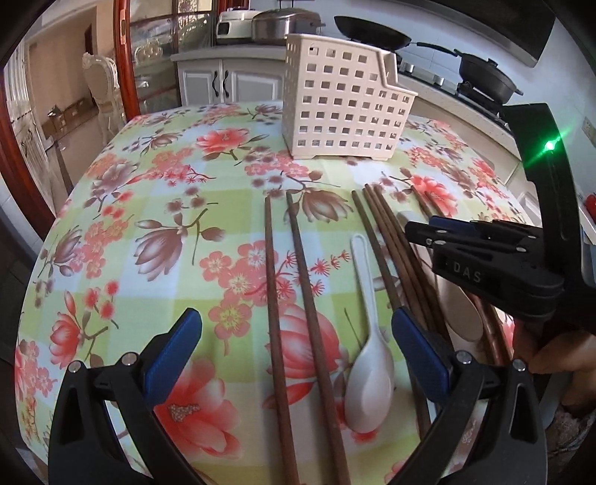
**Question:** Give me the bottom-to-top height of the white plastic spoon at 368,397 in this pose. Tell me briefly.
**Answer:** It stands 0.021 meters high.

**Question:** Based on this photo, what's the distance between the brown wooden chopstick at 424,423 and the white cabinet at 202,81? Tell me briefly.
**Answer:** ~1.275 meters

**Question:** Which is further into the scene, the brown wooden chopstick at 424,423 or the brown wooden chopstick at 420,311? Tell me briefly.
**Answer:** The brown wooden chopstick at 420,311.

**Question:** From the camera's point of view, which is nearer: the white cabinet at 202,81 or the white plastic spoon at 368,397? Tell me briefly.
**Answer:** The nearer one is the white plastic spoon.

